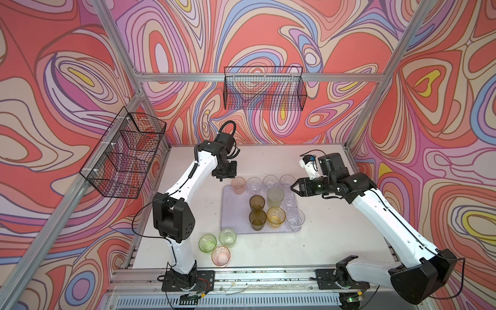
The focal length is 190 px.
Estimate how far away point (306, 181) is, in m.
0.658
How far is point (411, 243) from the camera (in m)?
0.412
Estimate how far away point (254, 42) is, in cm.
82.9
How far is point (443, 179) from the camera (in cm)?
64.7
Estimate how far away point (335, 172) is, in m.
0.565
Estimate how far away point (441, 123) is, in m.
0.656
